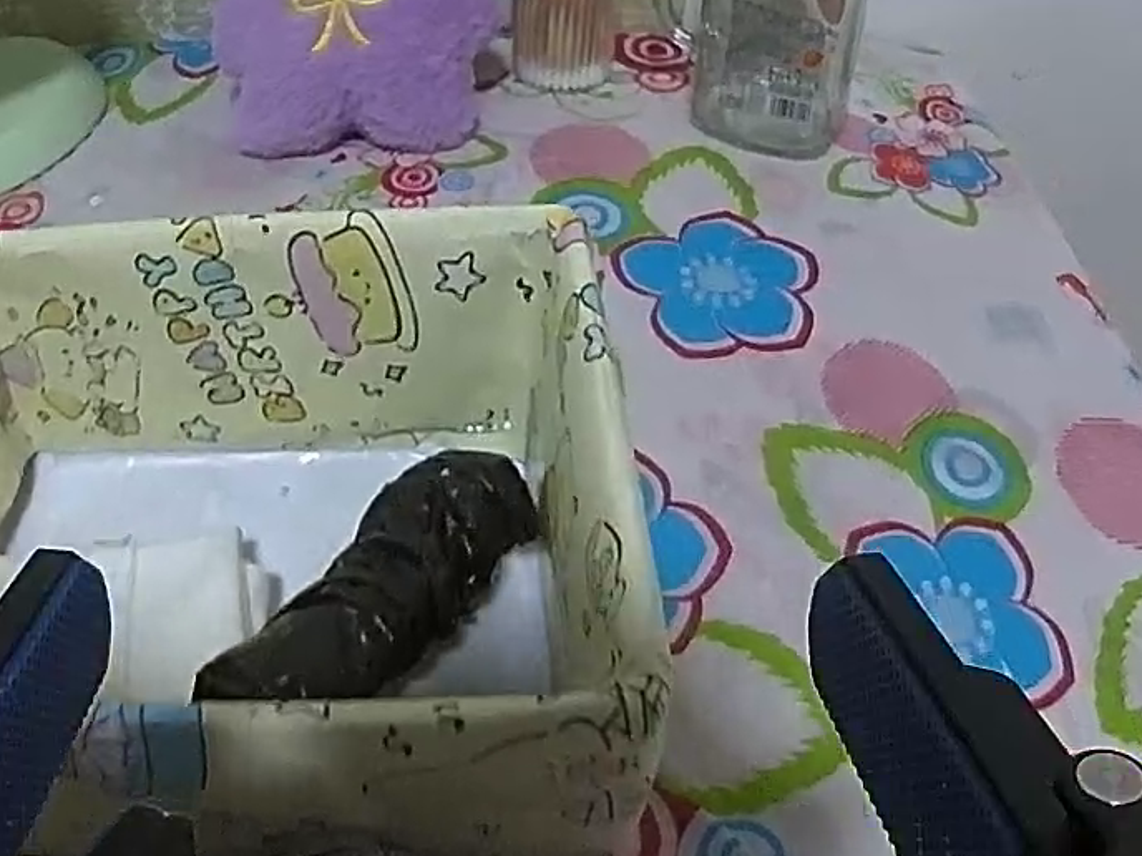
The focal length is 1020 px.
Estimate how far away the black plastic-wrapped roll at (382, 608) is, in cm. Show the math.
Physical size ~ 3.3 cm
Edge pixels: (334, 560), (429, 655)
Size in the image = sqrt((429 - 334)**2 + (655 - 560)**2) = 134 px
Depth = focal length * physical size / size in the image = 1020 * 3.3 / 134 = 25.1 cm
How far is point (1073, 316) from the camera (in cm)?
38.2
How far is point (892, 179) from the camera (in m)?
0.46
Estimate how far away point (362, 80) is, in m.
0.46
